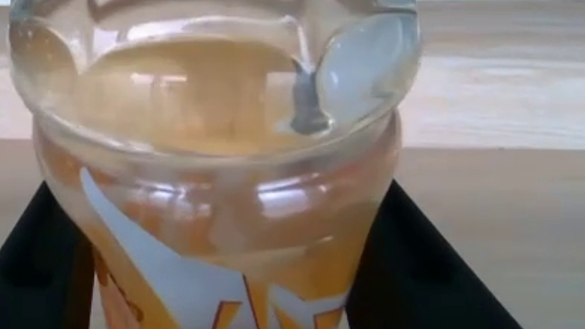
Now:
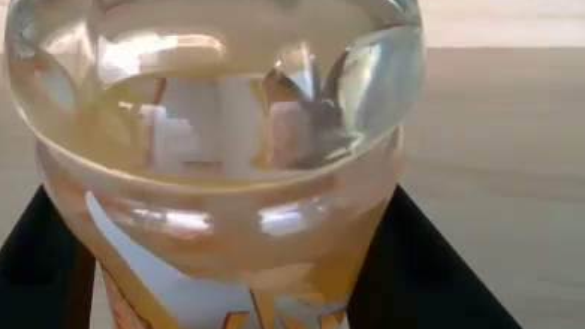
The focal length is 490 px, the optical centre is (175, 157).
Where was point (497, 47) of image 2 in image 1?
out of view
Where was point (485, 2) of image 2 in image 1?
out of view
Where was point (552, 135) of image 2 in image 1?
out of view
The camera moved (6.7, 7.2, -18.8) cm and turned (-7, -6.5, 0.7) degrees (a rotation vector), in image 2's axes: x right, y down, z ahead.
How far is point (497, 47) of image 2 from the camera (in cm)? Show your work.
Match in image 1: out of view, so can't triangulate
Estimated depth ~ 55.0 cm
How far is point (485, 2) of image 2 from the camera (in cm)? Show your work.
Match in image 1: out of view, so can't triangulate
Estimated depth ~ 52.7 cm
